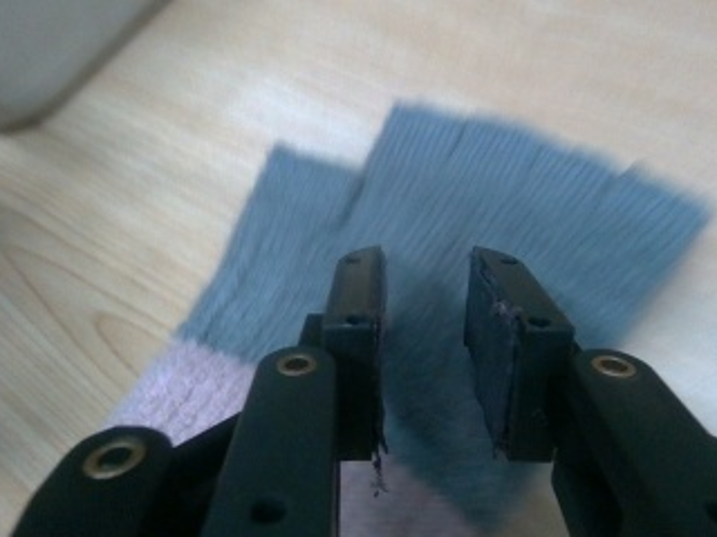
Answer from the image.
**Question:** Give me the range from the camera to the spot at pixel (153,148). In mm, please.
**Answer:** 187 millimetres.

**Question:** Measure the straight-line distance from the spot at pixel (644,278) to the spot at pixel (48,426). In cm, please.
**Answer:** 17.2 centimetres.

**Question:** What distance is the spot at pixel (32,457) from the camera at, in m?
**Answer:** 0.144 metres.

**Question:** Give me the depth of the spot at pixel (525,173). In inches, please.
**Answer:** 5.1 inches.

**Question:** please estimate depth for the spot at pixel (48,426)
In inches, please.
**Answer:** 5.8 inches.

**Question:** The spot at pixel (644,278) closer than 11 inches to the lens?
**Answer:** Yep.

